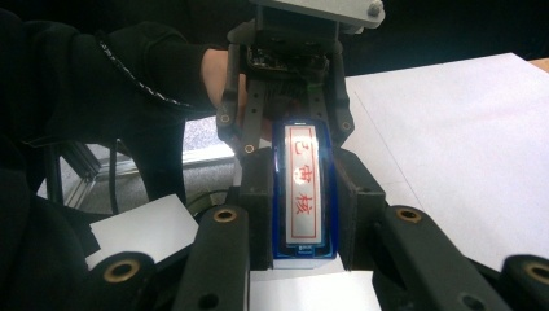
Of the blue stamp at (302, 195) and the dark sleeve at (97, 83), the camera is closer to the blue stamp.
As the crow flies, the blue stamp at (302, 195) to the dark sleeve at (97, 83) is 10.6 inches.
Looking at the spot at (205, 95) and the spot at (174, 187), the one further back is the spot at (174, 187).
The camera is separated from the spot at (172, 267) by 2.5 inches.
The extra depth of the spot at (92, 160) over the spot at (418, 44) is 12.4 inches.
From where the picture was taken, the spot at (481, 268) is about 2.5 inches away.
